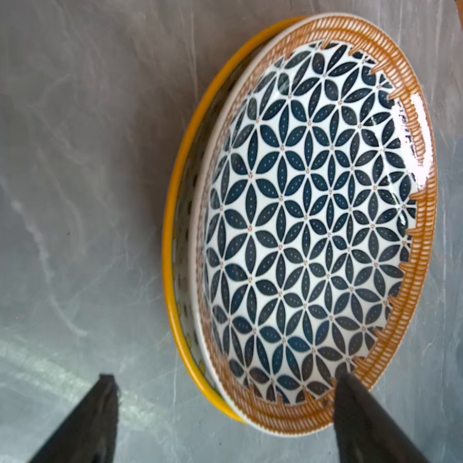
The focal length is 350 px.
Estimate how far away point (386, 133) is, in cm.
23.4
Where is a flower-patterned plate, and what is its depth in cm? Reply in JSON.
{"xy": [314, 217], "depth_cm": 21.7}
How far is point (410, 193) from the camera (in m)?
0.247
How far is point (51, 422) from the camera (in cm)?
14.7
